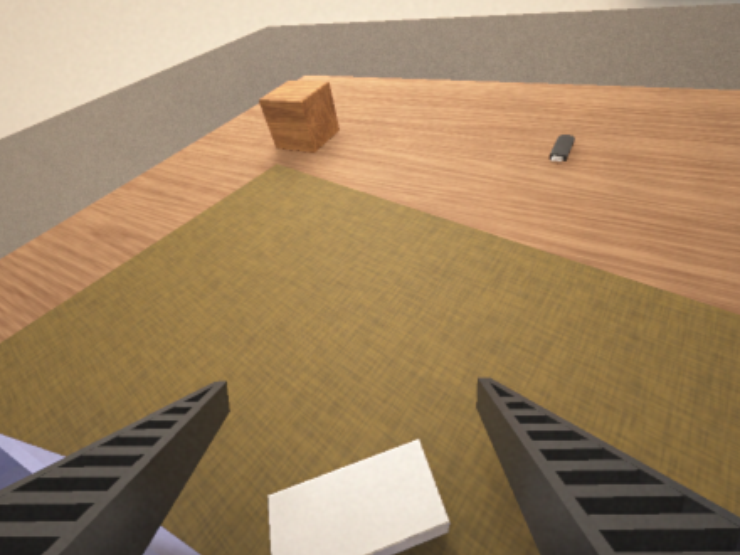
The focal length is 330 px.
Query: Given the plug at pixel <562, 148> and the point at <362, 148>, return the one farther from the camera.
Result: the point at <362, 148>
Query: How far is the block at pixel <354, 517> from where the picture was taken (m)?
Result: 0.104 m
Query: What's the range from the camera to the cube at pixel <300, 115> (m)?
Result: 0.301 m
